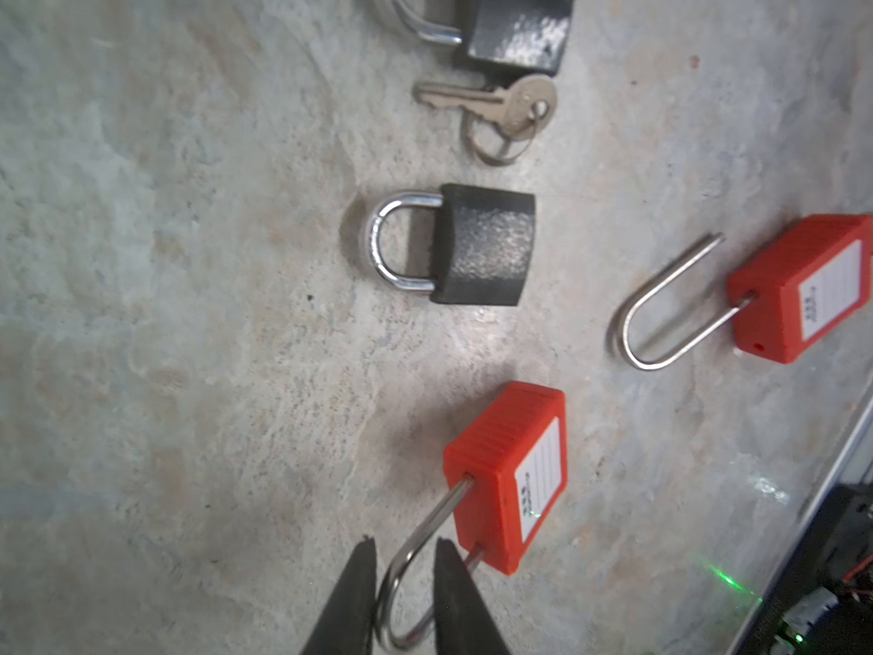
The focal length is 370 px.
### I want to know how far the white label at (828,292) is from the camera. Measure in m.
0.145 m

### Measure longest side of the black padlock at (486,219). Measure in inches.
2.0 in

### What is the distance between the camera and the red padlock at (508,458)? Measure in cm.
10.4 cm

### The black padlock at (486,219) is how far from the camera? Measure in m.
0.103 m

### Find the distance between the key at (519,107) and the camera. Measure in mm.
105 mm

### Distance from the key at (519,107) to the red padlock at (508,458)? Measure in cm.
9.4 cm

